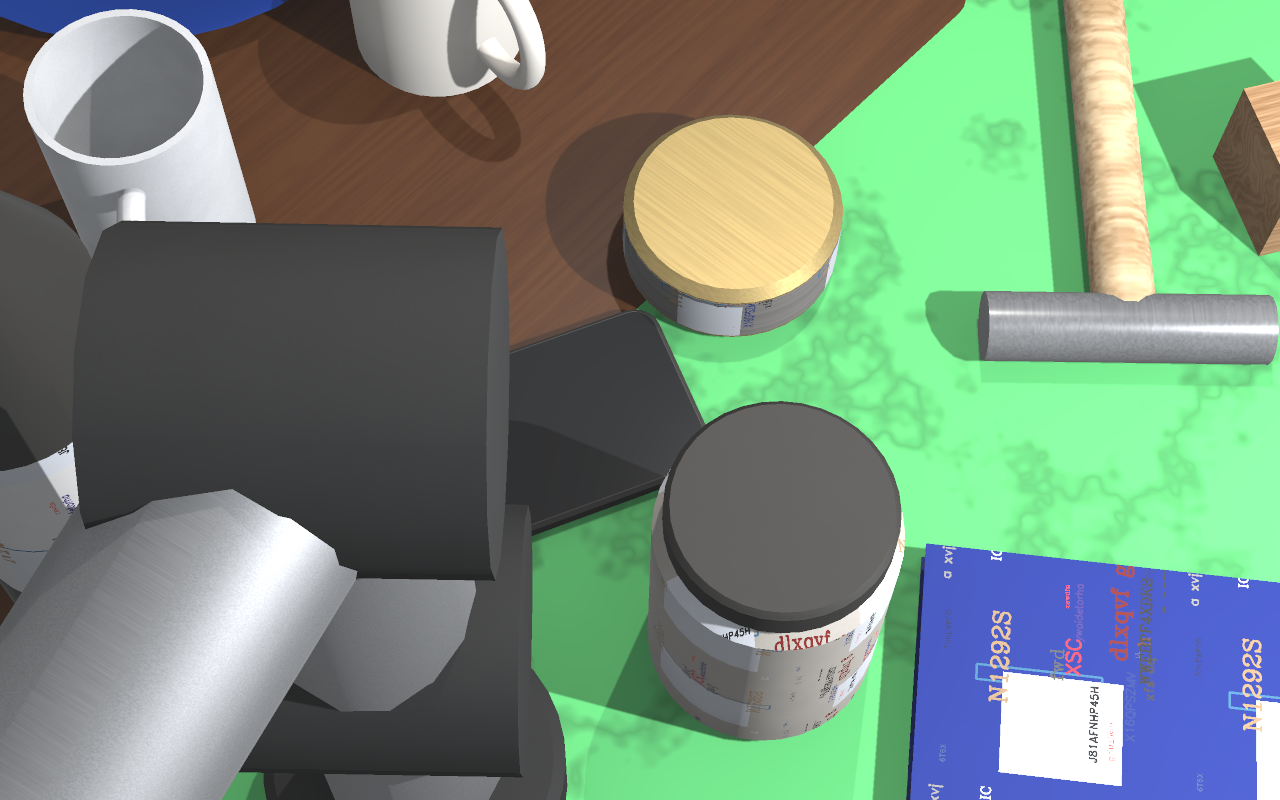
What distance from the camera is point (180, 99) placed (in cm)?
82.0

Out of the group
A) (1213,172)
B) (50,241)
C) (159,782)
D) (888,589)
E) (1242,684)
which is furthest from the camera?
(1213,172)

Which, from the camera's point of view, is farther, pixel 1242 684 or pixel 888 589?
pixel 1242 684

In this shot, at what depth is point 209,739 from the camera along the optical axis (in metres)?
0.449

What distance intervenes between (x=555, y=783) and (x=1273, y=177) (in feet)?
1.189

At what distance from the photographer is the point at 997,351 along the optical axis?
2.695 feet

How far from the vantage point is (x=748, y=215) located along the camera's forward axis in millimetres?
825

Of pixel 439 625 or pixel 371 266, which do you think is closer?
pixel 371 266

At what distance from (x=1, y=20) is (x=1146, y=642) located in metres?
0.530

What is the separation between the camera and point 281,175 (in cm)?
87.2

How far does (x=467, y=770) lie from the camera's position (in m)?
0.604

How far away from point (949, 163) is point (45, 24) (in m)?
0.374

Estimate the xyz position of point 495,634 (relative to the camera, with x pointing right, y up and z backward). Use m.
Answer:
(-0.039, -0.064, -0.584)

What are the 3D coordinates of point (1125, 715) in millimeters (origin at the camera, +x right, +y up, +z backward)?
(172, -112, -761)

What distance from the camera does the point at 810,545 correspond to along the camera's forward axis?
0.672 m

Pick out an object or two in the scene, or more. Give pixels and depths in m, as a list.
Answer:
- hammer [1118, 243]: 0.832 m
- can [731, 225]: 0.823 m

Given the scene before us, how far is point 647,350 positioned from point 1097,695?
212mm

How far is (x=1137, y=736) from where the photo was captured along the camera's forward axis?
757mm
